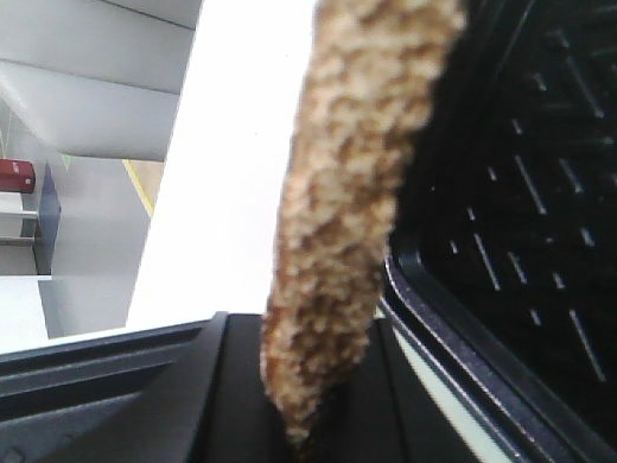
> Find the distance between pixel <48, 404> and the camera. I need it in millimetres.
It's about 159 mm away.
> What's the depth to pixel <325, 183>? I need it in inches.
Looks like 2.7 in.
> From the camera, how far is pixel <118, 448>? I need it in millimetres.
Roughly 71 mm from the viewpoint.
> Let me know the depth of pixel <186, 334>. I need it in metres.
I'd estimate 0.186 m.
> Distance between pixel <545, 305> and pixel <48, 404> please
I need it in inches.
Just about 5.3 in.
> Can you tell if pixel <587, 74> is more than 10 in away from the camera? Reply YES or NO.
NO.
